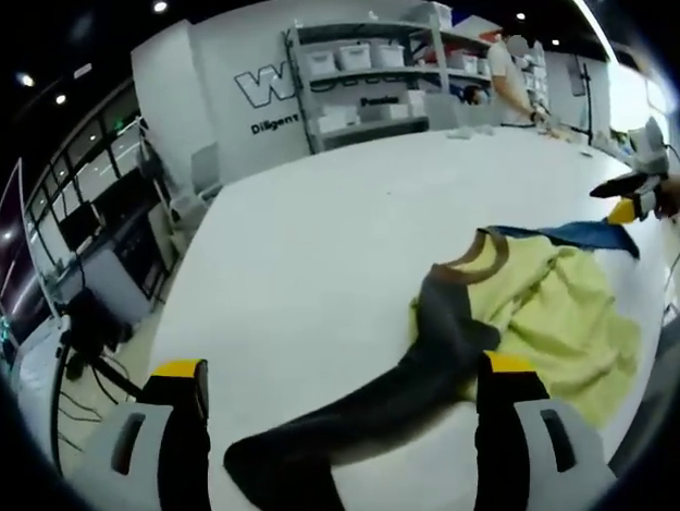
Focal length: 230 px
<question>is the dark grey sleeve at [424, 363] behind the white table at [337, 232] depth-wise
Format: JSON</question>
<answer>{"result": false}</answer>
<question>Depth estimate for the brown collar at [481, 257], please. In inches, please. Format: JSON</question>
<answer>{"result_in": 10.4}</answer>
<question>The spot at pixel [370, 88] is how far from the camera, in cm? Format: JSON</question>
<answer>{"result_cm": 221.1}</answer>
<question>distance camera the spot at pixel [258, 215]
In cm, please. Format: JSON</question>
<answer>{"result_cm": 53.1}</answer>
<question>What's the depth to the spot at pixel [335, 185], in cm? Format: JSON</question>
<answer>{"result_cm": 56.9}</answer>
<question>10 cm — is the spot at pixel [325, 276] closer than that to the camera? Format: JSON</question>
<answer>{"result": false}</answer>
